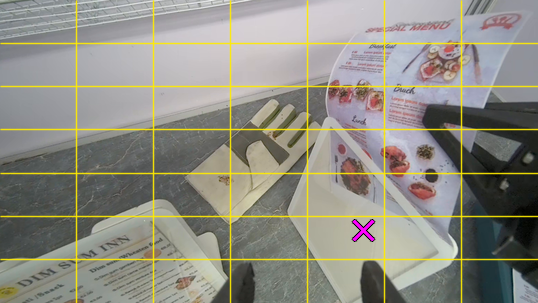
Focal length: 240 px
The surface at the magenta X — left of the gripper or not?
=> no
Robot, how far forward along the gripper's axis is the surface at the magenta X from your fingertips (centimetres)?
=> 13.2 cm
